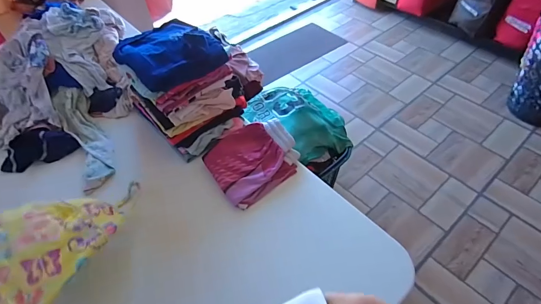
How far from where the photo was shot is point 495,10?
2.096 meters

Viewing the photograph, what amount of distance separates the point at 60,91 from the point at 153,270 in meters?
0.581

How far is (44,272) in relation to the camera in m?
0.539

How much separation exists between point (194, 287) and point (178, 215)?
5.98 inches

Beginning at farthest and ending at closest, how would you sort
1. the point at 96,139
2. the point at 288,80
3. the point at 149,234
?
the point at 288,80, the point at 96,139, the point at 149,234

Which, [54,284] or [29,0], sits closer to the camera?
[54,284]

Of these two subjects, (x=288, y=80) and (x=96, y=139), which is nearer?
(x=96, y=139)

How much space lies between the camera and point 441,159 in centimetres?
170.3

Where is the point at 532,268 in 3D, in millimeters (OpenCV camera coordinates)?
(1078, 479, 1336)

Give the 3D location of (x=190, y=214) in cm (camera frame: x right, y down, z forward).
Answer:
(-17.5, 13.7, 71.3)

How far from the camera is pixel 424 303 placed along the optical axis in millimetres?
1281

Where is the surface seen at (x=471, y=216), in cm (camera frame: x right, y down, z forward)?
(94.3, 30.1, 152.0)

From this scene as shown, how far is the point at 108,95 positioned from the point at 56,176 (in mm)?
293

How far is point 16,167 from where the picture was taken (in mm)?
833

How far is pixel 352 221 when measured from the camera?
0.712m

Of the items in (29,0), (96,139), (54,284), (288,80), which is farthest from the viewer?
(288,80)

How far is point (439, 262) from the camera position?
137.0 cm

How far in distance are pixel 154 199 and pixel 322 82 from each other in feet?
5.551

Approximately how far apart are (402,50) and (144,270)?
2265 millimetres

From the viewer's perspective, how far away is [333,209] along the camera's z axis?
0.731 m

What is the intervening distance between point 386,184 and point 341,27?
155.8 cm

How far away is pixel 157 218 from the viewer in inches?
26.96

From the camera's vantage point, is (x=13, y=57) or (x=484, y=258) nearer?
(x=13, y=57)
